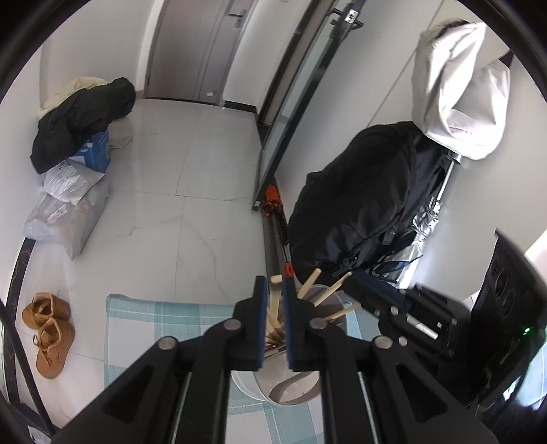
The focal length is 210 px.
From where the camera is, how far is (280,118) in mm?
1174

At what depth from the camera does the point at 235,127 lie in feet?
5.31

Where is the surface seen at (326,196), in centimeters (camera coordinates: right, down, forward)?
(13.2, -9.0, 51.0)

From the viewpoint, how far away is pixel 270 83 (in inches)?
63.77

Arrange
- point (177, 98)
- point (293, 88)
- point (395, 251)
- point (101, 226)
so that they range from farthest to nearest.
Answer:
point (177, 98) → point (293, 88) → point (101, 226) → point (395, 251)

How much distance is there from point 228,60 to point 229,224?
1703mm

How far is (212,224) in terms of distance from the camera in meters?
0.93

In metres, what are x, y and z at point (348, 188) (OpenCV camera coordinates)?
(0.167, -0.100, 0.443)

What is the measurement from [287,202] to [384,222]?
73.9cm

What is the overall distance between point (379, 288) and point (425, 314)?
0.05m

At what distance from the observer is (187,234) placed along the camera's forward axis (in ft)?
2.78

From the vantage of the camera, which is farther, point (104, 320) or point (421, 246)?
point (104, 320)

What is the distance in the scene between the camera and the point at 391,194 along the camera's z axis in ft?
0.98

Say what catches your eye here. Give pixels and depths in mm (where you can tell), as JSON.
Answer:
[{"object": "blue checked cloth", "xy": [164, 318], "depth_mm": 264}, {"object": "pale wooden utensil handle", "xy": [274, 309]}, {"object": "grey pot", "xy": [291, 389], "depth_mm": 171}]

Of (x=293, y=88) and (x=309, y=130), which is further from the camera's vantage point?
(x=293, y=88)

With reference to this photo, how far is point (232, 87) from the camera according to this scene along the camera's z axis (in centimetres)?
172.8

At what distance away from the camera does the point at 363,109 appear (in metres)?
0.55

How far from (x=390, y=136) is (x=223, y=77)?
1990 millimetres
